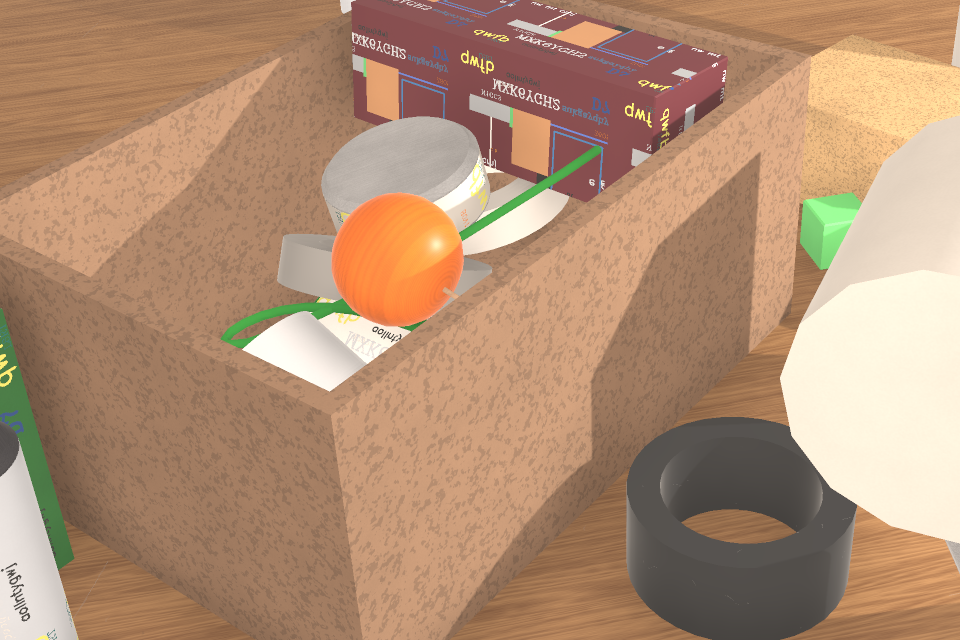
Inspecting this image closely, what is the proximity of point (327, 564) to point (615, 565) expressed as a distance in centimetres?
17.0

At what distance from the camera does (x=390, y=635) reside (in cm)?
65.1

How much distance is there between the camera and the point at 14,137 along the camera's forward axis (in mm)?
1148

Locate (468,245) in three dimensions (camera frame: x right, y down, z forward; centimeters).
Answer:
(-0.6, -4.1, 81.6)

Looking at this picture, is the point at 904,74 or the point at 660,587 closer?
the point at 660,587

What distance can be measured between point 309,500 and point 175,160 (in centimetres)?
26.8

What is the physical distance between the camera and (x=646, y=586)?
69.9cm

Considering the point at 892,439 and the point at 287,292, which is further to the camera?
the point at 287,292

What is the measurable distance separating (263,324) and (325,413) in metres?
0.343

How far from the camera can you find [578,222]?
0.670m

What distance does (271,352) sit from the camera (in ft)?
2.248

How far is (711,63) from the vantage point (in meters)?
0.773

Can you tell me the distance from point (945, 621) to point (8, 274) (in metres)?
0.463

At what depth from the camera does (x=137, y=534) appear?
729 mm

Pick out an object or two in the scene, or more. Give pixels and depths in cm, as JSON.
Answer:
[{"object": "cube", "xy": [827, 225], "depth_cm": 91.5}]

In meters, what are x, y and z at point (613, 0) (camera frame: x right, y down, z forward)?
(0.118, -0.282, 1.305)

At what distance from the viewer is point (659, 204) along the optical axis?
2.357 ft

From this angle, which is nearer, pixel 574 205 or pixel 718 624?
pixel 718 624
